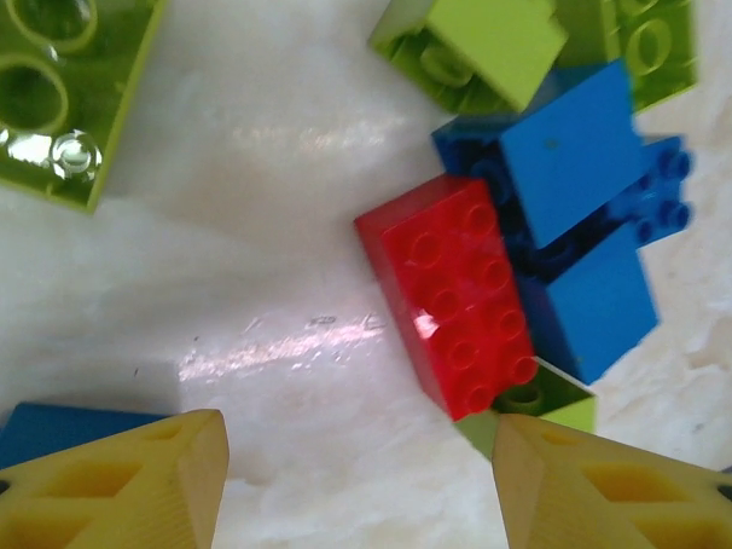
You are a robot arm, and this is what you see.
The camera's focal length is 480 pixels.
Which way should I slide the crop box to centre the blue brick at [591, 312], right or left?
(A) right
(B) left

(A) right

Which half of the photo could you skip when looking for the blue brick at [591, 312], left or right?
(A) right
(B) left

(B) left

